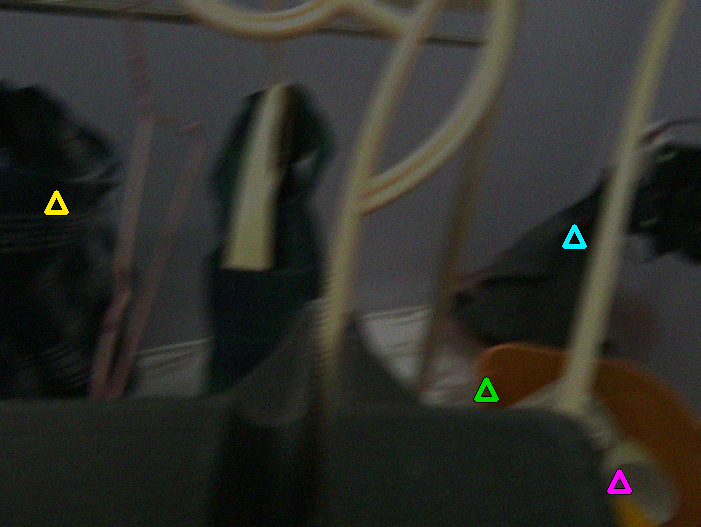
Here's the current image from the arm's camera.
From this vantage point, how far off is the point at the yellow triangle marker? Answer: 26.4 cm.
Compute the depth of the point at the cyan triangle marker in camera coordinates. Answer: 69.1 cm.
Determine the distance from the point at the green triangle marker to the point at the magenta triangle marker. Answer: 19.3 cm.
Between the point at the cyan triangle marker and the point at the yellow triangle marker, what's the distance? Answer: 69.1 cm.
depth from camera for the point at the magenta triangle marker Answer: 52.5 cm.
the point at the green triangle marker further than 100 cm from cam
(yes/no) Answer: No.
